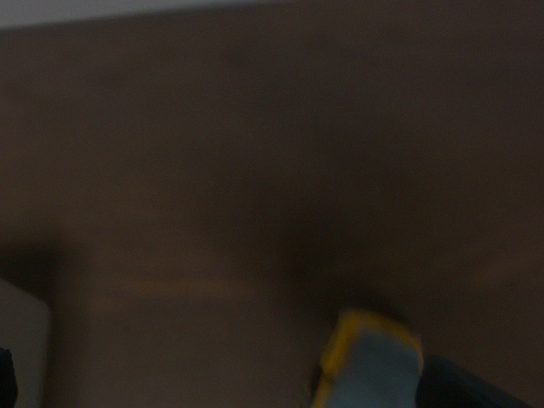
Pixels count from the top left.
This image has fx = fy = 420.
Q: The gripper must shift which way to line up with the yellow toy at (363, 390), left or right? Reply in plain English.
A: Right!
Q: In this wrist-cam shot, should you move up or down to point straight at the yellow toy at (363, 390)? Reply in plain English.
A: Down, toward the yellow toy at (363, 390).
